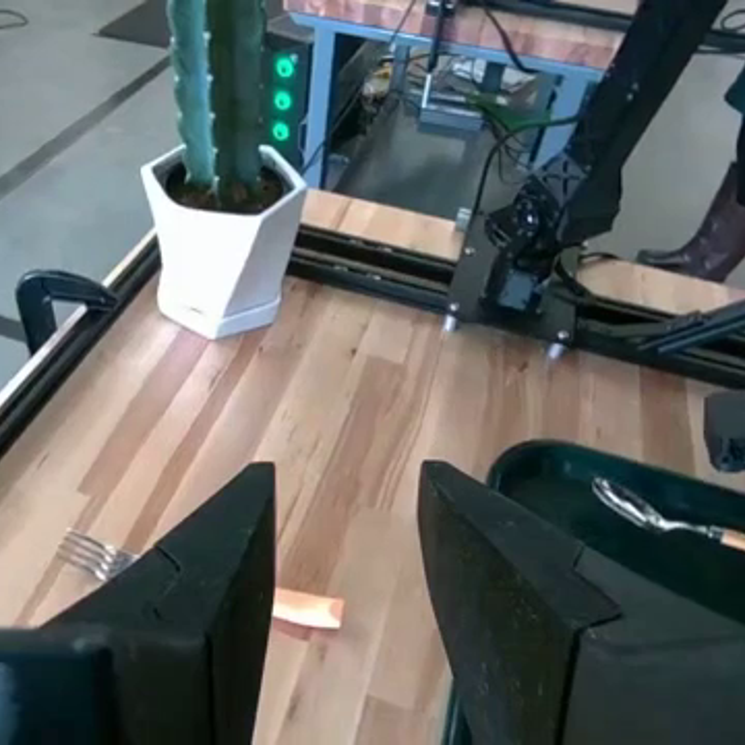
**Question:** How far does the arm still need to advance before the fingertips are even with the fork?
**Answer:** Approximately 271mm.

